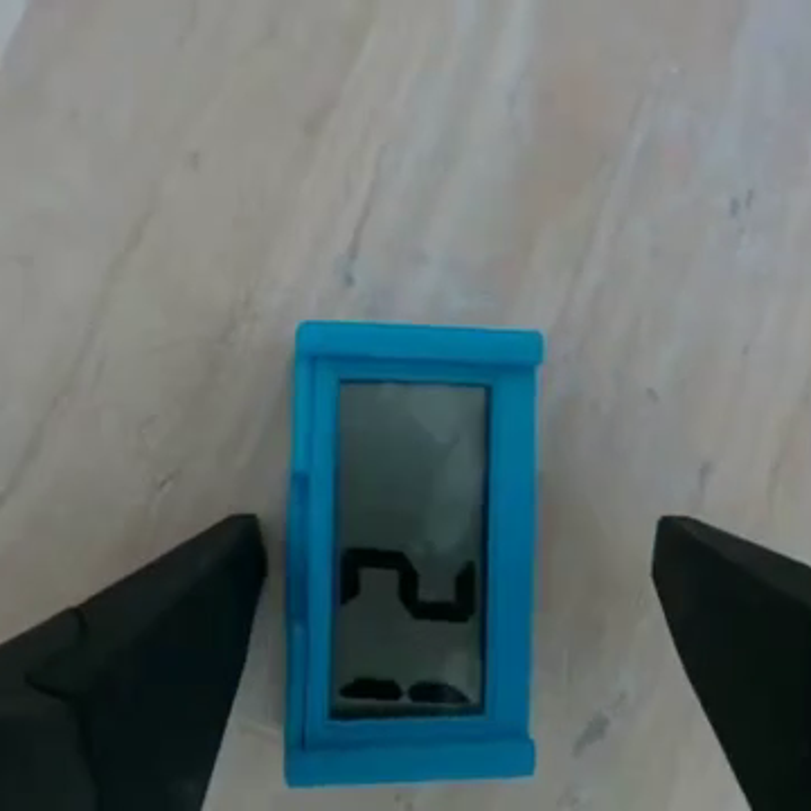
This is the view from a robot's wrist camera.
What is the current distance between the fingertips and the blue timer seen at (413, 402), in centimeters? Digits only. 2.7
